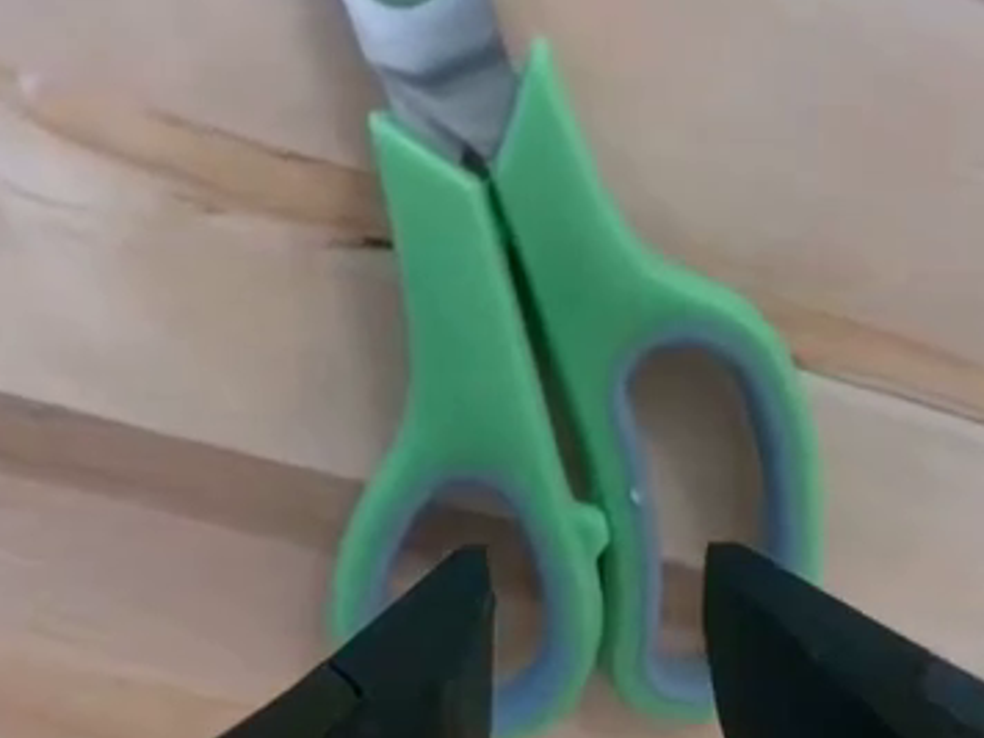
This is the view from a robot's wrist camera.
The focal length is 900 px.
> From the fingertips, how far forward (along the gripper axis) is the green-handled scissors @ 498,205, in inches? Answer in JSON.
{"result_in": 0.9}
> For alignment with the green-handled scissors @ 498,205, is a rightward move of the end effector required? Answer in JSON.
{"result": false}
